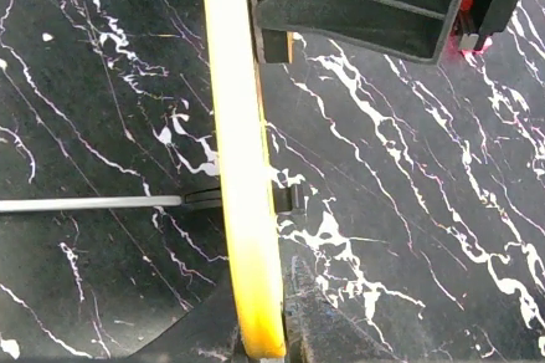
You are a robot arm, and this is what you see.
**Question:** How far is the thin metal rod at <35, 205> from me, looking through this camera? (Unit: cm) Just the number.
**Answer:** 23.5

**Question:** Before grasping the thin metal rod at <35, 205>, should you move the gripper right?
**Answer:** no

